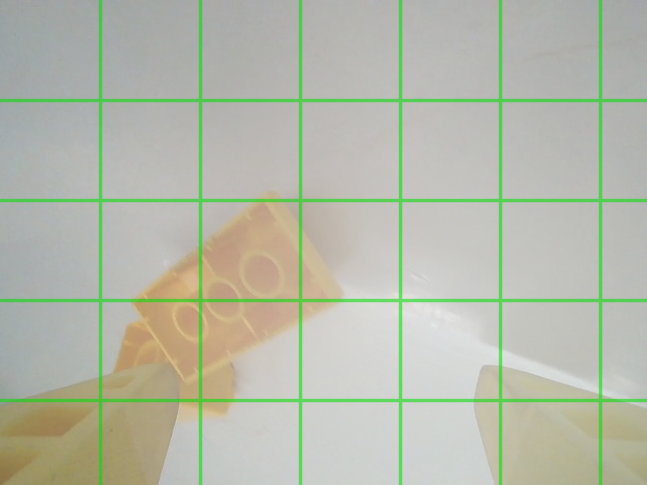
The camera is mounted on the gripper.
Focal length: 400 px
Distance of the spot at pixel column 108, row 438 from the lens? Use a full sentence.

The camera sees the spot at pixel column 108, row 438 at a depth of 6.6 cm.

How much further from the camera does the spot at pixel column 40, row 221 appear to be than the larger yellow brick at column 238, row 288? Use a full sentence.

In this image, the spot at pixel column 40, row 221 is behind the larger yellow brick at column 238, row 288 by roughly 6.1 cm.

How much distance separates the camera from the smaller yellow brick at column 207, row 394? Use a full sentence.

From the viewpoint of this photo, the smaller yellow brick at column 207, row 394 is 13.4 cm away.

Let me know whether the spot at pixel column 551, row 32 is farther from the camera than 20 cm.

no

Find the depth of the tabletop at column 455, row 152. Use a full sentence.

The camera sees the tabletop at column 455, row 152 at a depth of 9.5 cm.

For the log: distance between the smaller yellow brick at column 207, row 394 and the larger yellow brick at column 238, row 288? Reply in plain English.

Straight-line distance, the smaller yellow brick at column 207, row 394 to the larger yellow brick at column 238, row 288: 5.1 cm.

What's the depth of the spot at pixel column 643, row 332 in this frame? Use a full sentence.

The camera depth at the spot at pixel column 643, row 332 is 9.1 cm.

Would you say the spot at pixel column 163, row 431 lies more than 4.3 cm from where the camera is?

yes

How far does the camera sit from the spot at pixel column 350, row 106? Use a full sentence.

The estimated depth of the spot at pixel column 350, row 106 from the camera is 10.2 cm.

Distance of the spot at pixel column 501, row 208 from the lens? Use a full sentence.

The camera is separated from the spot at pixel column 501, row 208 by 9.5 cm.

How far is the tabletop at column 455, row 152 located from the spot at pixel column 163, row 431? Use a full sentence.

The distance separating the tabletop at column 455, row 152 and the spot at pixel column 163, row 431 is roughly 9.3 cm.

